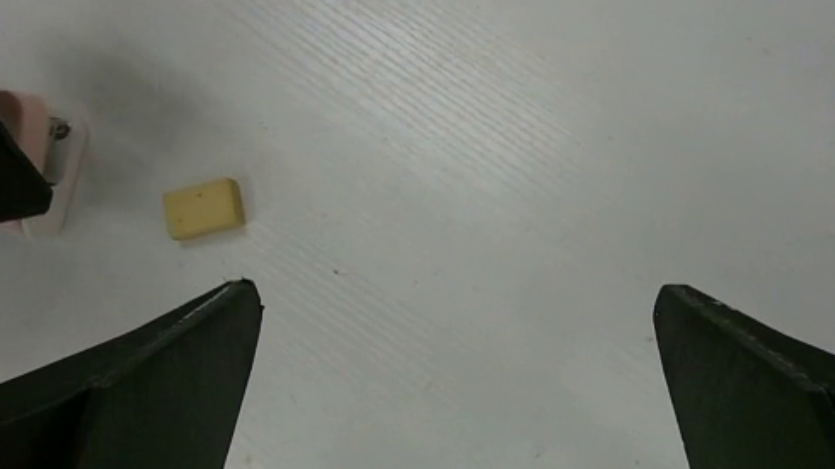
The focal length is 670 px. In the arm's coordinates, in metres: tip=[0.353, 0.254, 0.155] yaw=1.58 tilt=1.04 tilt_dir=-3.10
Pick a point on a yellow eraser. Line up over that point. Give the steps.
Yellow eraser: at (198, 210)
Spot straight below the gripper: (479, 313)
Error right in the image ≈ -0.126 m
Error up in the image ≈ 0.046 m
Image right, in the arm's axes = (cos(yaw), sin(yaw)) = (cos(1.58), sin(1.58)) = (-0.009, 1.000)
Image up, in the arm's axes = (-sin(yaw), cos(yaw)) = (-1.000, -0.009)
Move = error right × image right + error up × image up = -0.126 × (-0.009, 1.000) + 0.046 × (-1.000, -0.009) = (-0.045, -0.126) m
Goal = tip + move = (0.353, 0.254) + (-0.045, -0.126) = (0.308, 0.128) m
Length of the move = √((-0.045)² + (-0.126)²) = 0.134 m
Lined up already (within 0.02 m)? 0.134 ≥ 0.02, so no
